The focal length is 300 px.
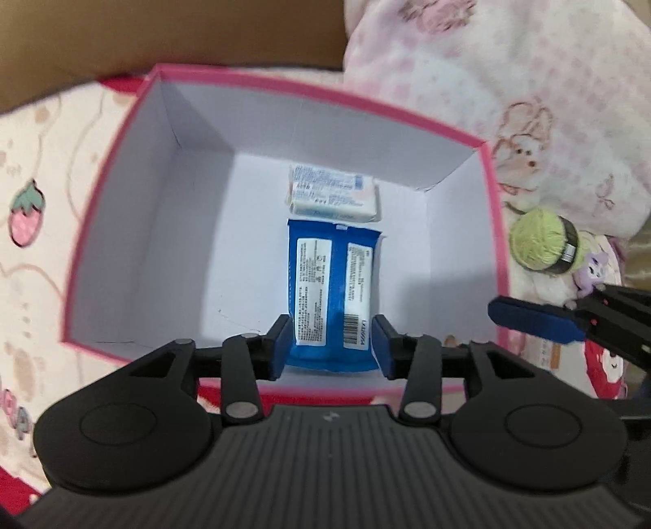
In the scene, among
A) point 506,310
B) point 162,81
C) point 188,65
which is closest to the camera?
point 506,310

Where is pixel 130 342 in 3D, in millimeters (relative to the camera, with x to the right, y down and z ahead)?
(-167, 77, 209)

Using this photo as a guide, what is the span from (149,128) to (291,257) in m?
0.162

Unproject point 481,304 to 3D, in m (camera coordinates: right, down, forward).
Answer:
(0.120, 0.041, 0.215)

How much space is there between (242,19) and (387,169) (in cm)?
22.7

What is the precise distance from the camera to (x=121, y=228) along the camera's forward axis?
18.5 centimetres

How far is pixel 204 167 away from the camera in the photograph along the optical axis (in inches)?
10.78

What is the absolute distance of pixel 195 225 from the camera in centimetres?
25.7

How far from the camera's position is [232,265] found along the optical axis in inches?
10.06

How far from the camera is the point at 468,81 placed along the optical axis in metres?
0.240

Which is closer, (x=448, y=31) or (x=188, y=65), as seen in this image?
(x=448, y=31)

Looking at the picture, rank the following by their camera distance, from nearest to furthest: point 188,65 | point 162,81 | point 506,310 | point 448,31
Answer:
point 506,310 < point 162,81 < point 448,31 < point 188,65

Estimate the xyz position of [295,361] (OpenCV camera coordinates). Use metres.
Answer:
(-0.026, 0.086, 0.226)

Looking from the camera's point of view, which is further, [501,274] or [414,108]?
[414,108]

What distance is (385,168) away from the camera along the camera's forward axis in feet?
0.962

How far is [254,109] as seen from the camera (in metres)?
0.225

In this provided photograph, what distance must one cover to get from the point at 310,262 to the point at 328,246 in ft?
0.071

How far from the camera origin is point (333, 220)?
11.35 inches

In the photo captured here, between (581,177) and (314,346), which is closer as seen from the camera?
(314,346)

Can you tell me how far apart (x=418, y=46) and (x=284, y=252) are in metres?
0.234

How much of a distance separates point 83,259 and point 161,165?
0.433 feet

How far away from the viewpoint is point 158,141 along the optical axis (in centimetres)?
22.0

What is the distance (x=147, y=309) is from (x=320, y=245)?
16.2 centimetres
